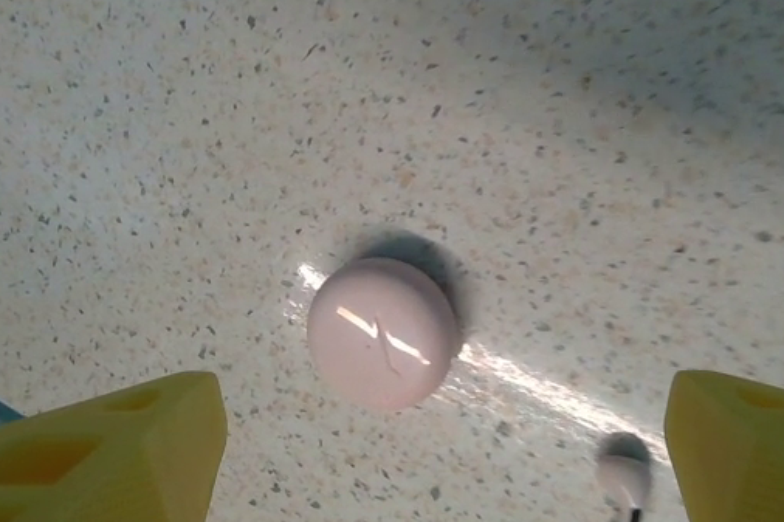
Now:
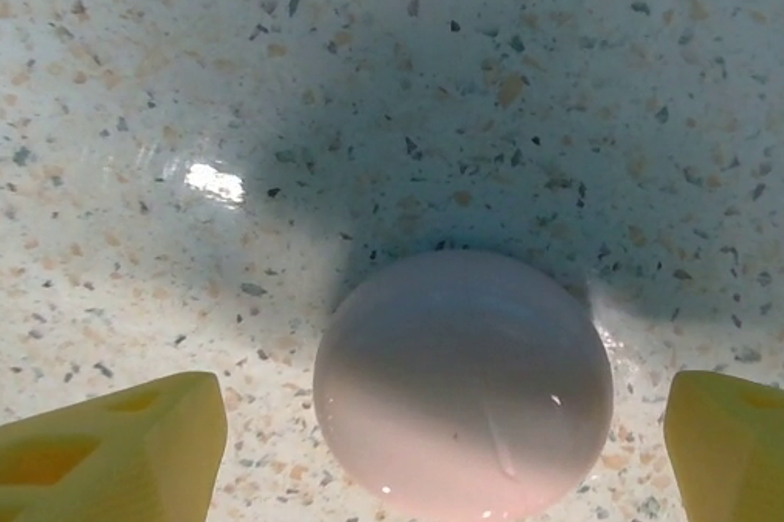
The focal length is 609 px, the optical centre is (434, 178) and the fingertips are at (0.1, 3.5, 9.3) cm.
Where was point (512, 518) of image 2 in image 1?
[394, 401]
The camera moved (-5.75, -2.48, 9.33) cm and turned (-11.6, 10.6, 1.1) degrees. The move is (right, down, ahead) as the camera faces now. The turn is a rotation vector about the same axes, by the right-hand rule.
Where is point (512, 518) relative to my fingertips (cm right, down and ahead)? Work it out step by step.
Match in image 1: (394, 401)
Lens distortion: small
Without the rotation = (394, 401) rotated by (11.6, -10.6, -1.1) degrees = (286, 275)
Disparity in y = 275 - 518 = -243 px
Pixels from centre = 275 - 178 = 97 px
Depth = (focal length * move down - pixels from centre * move ahead) / disparity = (609 * (-2.48) - 97 * 9.33) / (-243) = (-1510.32 - 905.01) / (-243) = -2415.33 / (-243) = 9.9 cm
Right of the camera = (x - centre x) * depth / focal length = (512 - 434) * 9.9 / 609 = 1.3 cm
Down from the camera = (y - centre y) * depth / focal length = (518 - 178) * 9.9 / 609 = 5.5 cm
Offset = (right, down, depth) - fingertips = (1.3, 5.5, 9.9) - (0.1, 3.5, 9.3) = (1.2, 2.0, 0.6) cm
Between the fingers? no
